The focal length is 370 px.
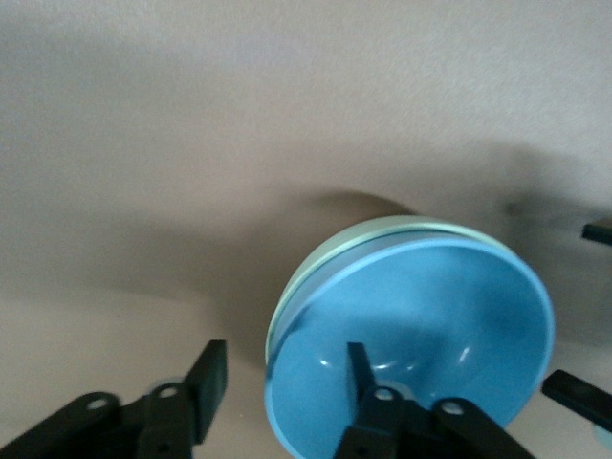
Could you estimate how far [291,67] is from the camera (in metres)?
0.177

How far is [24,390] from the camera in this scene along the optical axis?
0.791ft

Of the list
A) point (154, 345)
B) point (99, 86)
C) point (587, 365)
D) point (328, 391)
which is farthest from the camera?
point (587, 365)

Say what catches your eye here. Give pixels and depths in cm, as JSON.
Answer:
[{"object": "blue bowl", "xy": [430, 325], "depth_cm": 21.1}]

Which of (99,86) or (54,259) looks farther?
(54,259)

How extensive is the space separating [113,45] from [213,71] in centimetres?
4.6

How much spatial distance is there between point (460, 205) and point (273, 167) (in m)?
0.107

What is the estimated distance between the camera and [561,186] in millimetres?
207

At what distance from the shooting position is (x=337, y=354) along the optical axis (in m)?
0.212

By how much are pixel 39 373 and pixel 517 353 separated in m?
0.282

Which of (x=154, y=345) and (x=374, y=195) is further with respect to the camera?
(x=154, y=345)

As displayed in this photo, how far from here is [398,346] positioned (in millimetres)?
217

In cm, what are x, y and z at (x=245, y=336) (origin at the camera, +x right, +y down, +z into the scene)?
(-4.0, 6.5, 23.4)

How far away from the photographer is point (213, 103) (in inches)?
7.15

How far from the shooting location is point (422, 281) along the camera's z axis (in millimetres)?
202

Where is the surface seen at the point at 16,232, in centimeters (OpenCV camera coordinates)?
(-16.0, 0.0, 20.1)

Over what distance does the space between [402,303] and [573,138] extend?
12.8 centimetres

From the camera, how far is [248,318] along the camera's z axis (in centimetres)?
22.9
